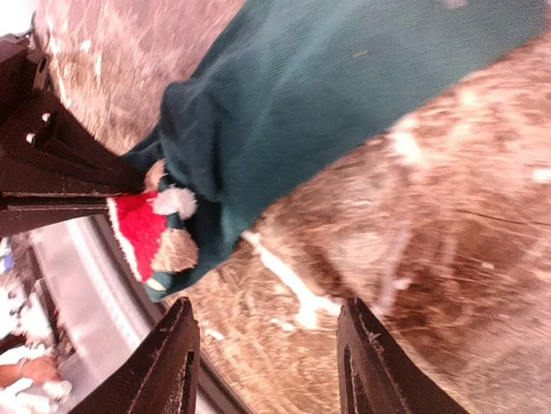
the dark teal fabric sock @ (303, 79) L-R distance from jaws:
10 mm right.
